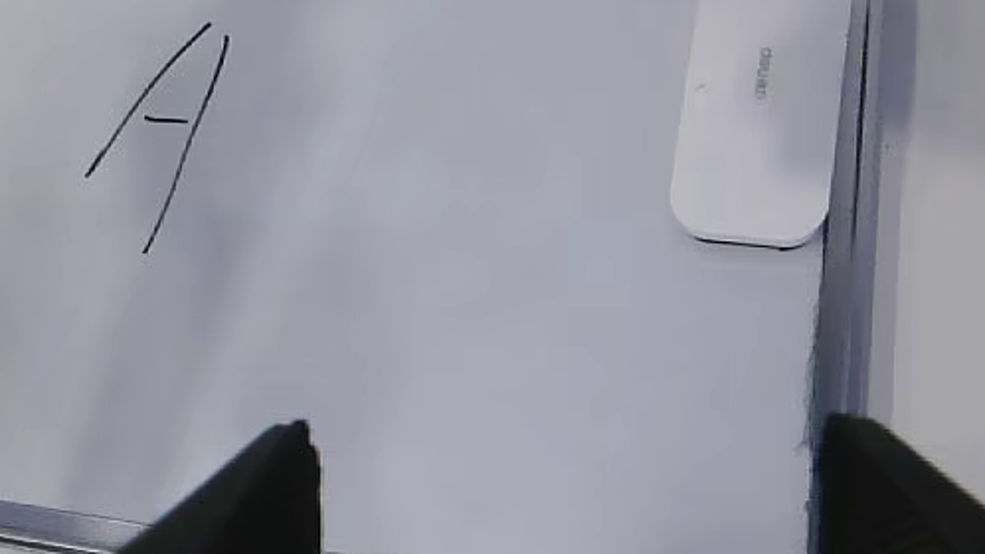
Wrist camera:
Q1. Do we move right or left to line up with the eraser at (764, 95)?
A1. Right.

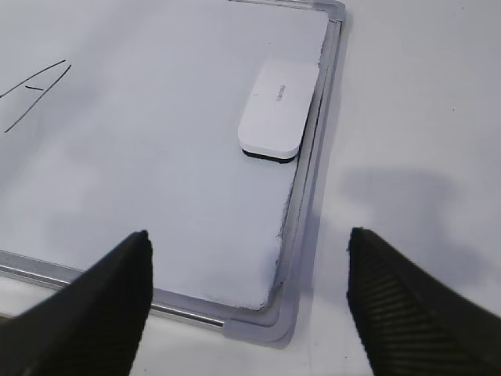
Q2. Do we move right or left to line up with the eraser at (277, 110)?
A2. Right.

